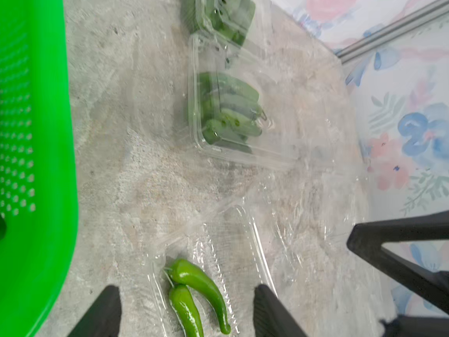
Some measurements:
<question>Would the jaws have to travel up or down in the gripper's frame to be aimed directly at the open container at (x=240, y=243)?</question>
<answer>Down.</answer>
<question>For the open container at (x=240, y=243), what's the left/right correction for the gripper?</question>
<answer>0.067 meters right.</answer>
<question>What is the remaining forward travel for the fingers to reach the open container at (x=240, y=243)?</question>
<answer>~0.183 meters.</answer>
